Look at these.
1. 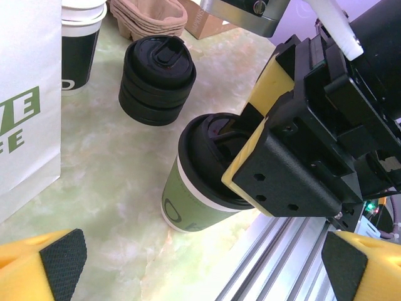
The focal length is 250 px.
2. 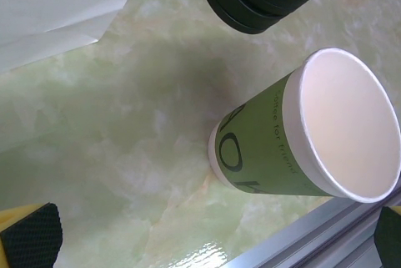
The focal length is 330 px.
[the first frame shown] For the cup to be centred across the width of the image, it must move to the right.
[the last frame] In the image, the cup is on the right.
